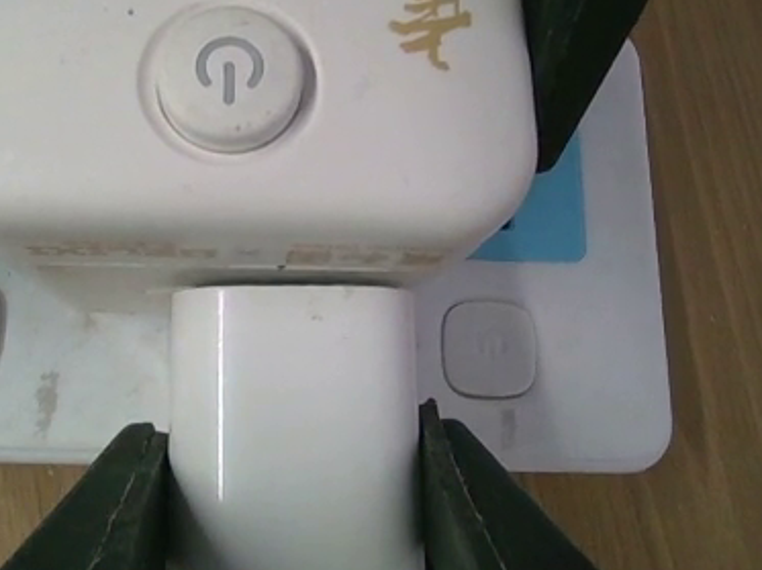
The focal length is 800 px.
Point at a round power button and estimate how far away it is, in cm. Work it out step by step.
Position in the image: (229, 68)
Edge pixels: (156, 79), (305, 79)
Apparent span = 305 - 156 = 149 px
Actual span ≈ 1.2 cm
Depth = focal length * actual span / apparent span = 800 * 1.2 / 149 = 6.4 cm
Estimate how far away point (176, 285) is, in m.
0.085
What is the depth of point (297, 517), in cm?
7.5
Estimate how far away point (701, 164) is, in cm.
17.1
